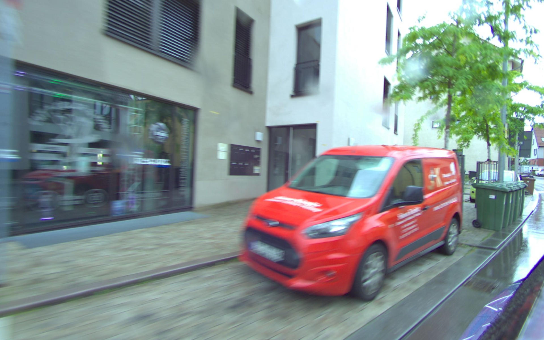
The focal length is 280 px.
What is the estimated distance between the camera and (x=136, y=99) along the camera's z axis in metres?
6.46

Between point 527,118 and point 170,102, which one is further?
point 527,118

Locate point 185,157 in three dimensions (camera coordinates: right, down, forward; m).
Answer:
(-2.13, -0.23, 7.24)

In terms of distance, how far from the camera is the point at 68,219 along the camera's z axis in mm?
5754

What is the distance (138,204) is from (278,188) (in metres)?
3.85

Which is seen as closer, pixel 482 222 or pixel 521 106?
pixel 482 222

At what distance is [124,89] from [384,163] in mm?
5240

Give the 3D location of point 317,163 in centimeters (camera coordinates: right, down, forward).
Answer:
(81, -5, 459)

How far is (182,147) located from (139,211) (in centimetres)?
181

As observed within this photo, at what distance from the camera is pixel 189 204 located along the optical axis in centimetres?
746

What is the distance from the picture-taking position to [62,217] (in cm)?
601

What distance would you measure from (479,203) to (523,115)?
20.1 ft

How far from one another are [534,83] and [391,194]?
9.93m

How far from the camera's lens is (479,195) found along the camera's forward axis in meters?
6.90

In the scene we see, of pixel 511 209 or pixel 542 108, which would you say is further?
pixel 542 108

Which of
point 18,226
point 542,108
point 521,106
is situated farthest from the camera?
point 521,106

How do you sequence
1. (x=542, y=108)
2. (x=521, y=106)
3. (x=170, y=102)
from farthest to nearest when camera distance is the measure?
(x=521, y=106) > (x=542, y=108) > (x=170, y=102)

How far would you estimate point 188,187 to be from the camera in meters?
7.71

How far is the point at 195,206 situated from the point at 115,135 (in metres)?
2.62

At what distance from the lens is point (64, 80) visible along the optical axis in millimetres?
5150

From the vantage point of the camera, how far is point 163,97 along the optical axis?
654 cm

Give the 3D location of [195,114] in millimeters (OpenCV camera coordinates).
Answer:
(-1927, -1348, 7461)

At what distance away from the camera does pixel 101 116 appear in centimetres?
551
